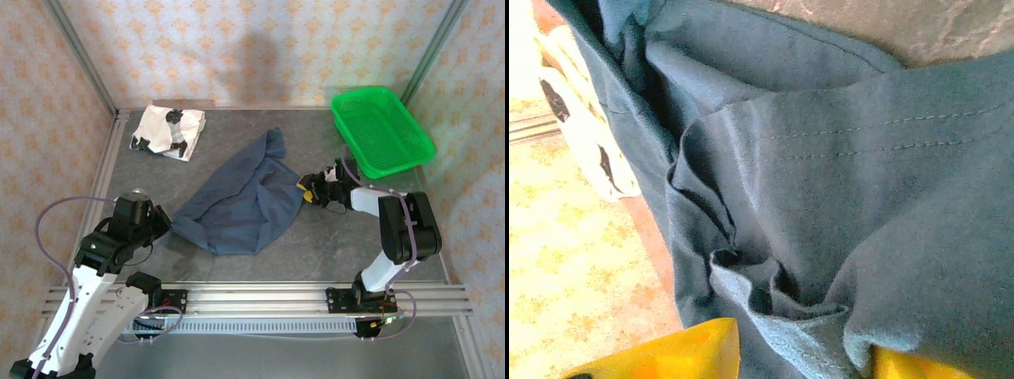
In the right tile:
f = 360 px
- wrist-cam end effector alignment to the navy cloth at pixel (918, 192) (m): 0.028 to the right, 0.035 up
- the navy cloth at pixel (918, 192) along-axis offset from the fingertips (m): 0.012
